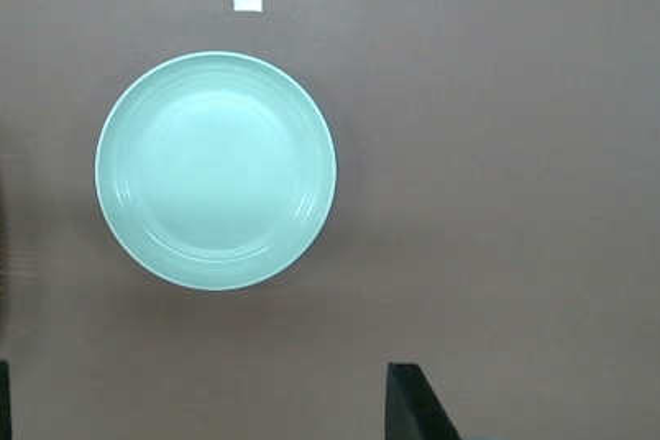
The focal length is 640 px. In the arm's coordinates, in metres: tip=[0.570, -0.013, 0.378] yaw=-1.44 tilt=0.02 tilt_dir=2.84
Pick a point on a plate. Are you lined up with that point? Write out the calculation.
Plate: at (214, 151)
Where the gripper would land: (231, 162)
Offset right in the image ≈ -0.014 m
Offset up in the image ≈ 0.010 m
Image right, in the arm's axes = (cos(yaw), sin(yaw)) = (cos(-1.44), sin(-1.44)) = (0.130, -0.991)
Image up, in the arm's axes = (-sin(yaw), cos(yaw)) = (0.991, 0.130)
Move = offset right × image right + offset up × image up = -0.014 × (0.130, -0.991) + 0.010 × (0.991, 0.130) = (0.008, 0.015) m
Goal = tip + move = (0.570, -0.013) + (0.008, 0.015) = (0.578, 0.002) m
Distance to move = √(0.008² + 0.015²) = 0.017 m
Lined up (within 0.02 m)? 0.017 < 0.02, so yes
